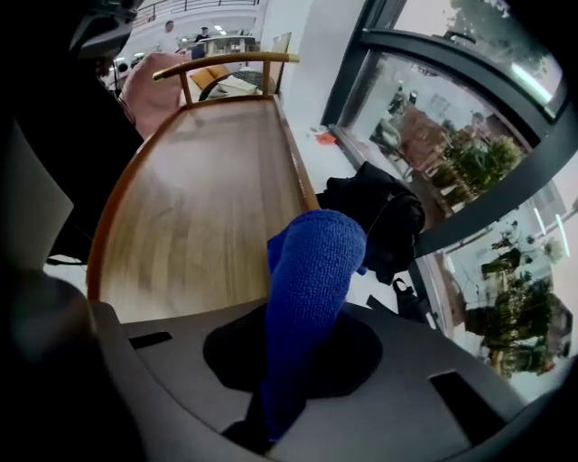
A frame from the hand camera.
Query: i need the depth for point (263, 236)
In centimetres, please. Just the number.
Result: 13.0
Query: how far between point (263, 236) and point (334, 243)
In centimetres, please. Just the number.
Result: 8.2
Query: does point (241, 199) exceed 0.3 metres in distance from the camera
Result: no
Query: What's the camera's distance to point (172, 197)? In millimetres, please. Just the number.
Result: 136
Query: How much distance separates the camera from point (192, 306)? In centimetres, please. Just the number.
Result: 9.3
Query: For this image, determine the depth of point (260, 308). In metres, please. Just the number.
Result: 0.081
